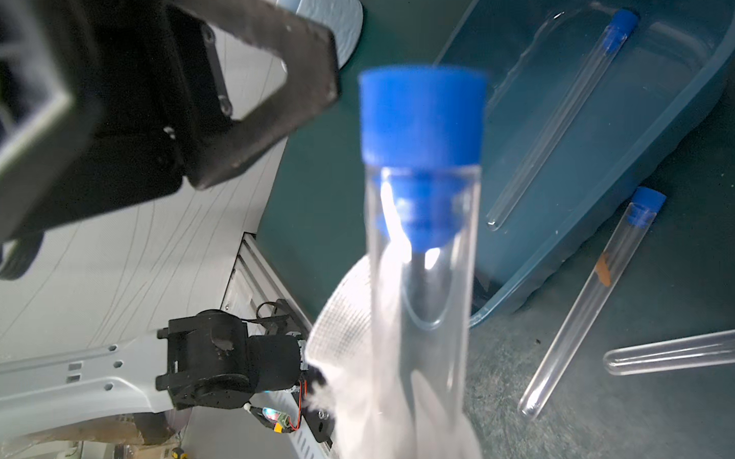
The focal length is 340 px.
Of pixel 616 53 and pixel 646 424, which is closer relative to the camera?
pixel 646 424

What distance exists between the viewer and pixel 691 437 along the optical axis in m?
0.15

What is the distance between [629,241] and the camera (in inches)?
7.64

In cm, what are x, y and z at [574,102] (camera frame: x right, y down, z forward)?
(15.2, -8.6, 24.0)

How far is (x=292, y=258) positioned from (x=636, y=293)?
42.8cm

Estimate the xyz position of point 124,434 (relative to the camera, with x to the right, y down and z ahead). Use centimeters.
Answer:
(-39.1, 31.4, 59.1)

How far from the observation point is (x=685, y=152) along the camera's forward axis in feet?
0.60

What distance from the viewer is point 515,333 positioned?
0.24 metres

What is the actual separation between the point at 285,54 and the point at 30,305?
650 mm

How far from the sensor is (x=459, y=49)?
0.857ft

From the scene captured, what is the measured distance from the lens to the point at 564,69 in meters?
0.25

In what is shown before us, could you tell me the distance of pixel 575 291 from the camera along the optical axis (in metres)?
0.21

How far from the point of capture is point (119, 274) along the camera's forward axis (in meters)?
0.58

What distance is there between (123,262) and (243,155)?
1.892ft

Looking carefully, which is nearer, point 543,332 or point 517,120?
point 543,332

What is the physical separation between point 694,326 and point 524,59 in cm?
21.5

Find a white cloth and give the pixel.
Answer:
[409,455]

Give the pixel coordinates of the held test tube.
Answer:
(422, 268)

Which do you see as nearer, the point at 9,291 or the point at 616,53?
the point at 616,53
